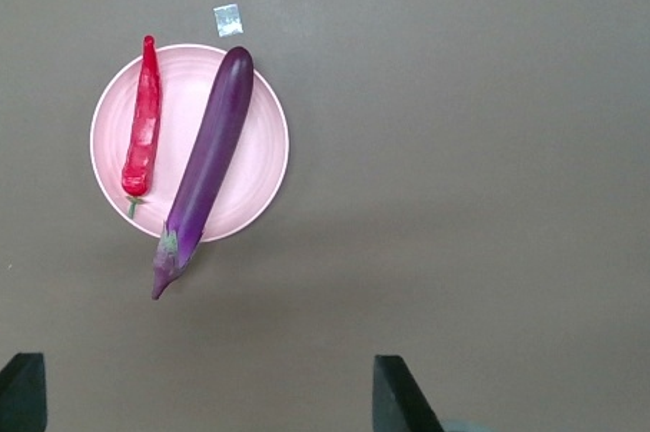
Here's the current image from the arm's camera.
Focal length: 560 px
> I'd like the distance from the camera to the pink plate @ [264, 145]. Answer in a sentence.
Seen from the camera, the pink plate @ [264, 145] lies at a depth of 0.557 m.
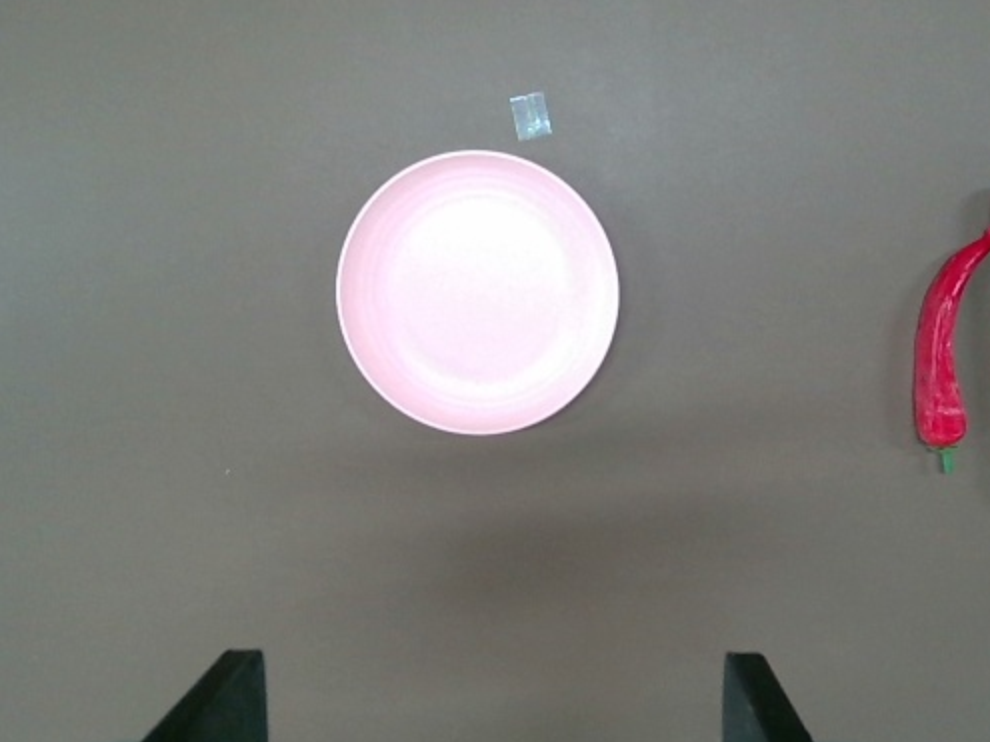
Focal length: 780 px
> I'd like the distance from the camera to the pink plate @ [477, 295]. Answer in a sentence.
Seen from the camera, the pink plate @ [477, 295] lies at a depth of 0.555 m.
